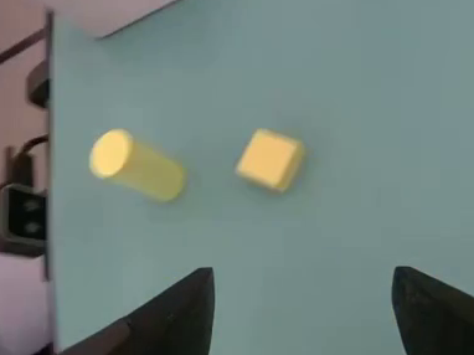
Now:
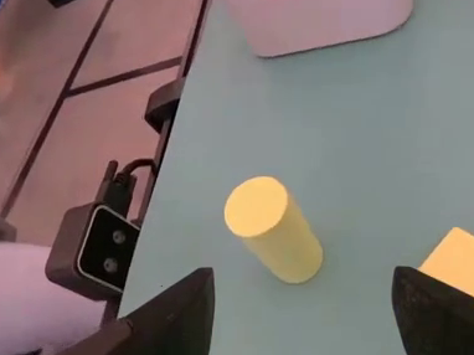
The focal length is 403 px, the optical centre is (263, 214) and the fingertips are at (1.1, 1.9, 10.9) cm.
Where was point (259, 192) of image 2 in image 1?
[113, 141]
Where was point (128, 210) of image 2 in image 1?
[33, 183]
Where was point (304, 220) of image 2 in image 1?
[156, 151]
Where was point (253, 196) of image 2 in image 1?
[110, 144]
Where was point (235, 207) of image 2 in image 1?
[97, 155]
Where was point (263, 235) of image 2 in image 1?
[122, 169]
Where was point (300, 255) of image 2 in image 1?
[167, 178]
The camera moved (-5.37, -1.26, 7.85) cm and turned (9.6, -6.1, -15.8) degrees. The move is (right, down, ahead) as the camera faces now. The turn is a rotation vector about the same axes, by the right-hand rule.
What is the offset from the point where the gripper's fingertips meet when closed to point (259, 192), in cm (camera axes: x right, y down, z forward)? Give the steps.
In image 1: (113, 141)
Lens distortion: small
With the camera's turn undone = (113, 141) rotated by (-9.6, 6.1, 15.8) degrees = (177, 180)
Shift in x = 177 − 259 = -82 px
Pixels from centre = 177 − 263 = -86 px
Depth = (focal length × move right − pixels from centre × move ahead) / shift = (403 × (-5.37) − (-86) × 7.85) / (-82) = (-2164.11 − (-675.1)) / (-82) = -1489.01 / (-82) = 18.2 cm
Right of the camera = (x − centre x) × depth / focal length = (259 − 263) × 18.2 / 403 = -0.2 cm
Down from the camera = (y − centre y) × depth / focal length = (192 − 214) × 18.2 / 403 = -1.0 cm
Offset = (right, down, depth) − fingertips = (-0.2, -1.0, 18.2) − (1.1, 1.9, 10.9) = (-1.3, -2.9, 7.3) cm
Between the fingers? no
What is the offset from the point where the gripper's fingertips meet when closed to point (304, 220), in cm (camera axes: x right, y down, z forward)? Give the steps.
In image 1: (156, 151)
Lens distortion: small
With the camera's turn undone = (156, 151) rotated by (-9.6, 6.1, 15.8) degrees = (213, 199)
Shift in x = 213 − 304 = -91 px
Pixels from centre = 213 − 263 = -50 px
Depth = (focal length × move right − pixels from centre × move ahead) / shift = (403 × (-5.37) − (-50) × 7.85) / (-91) = (-2164.11 − (-392.5)) / (-91) = -1771.61 / (-91) = 19.5 cm
Right of the camera = (x − centre x) × depth / focal length = (304 − 263) × 19.5 / 403 = 2.0 cm
Down from the camera = (y − centre y) × depth / focal length = (220 − 214) × 19.5 / 403 = 0.3 cm
Offset = (right, down, depth) − fingertips = (2.0, 0.3, 19.5) − (1.1, 1.9, 10.9) = (0.9, -1.6, 8.6) cm
Between the fingers? no
